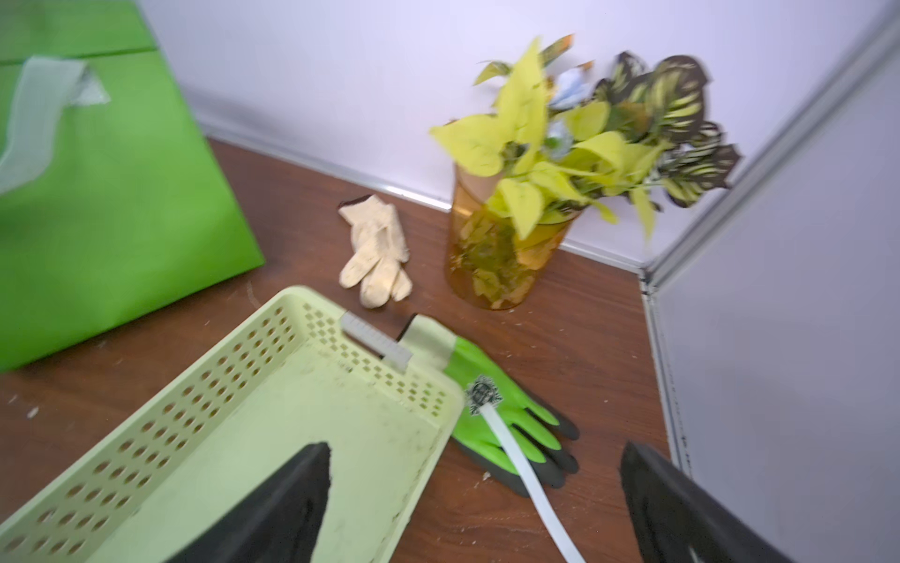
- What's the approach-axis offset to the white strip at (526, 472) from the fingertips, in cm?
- 14.8 centimeters.
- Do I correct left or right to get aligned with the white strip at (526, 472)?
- Right.
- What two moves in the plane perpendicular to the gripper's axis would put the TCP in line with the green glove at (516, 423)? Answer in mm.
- Right: 61 millimeters / down: 204 millimeters.
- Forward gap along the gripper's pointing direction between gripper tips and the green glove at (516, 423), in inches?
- 7.5 inches.
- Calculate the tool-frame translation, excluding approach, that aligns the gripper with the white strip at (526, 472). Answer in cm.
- Right: 6.6 centimeters / down: 22.2 centimeters.
